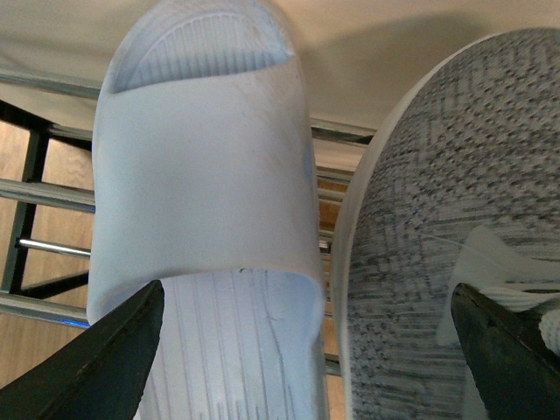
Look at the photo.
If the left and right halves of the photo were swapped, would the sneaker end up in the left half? Yes
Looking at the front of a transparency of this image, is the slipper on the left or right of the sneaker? Left
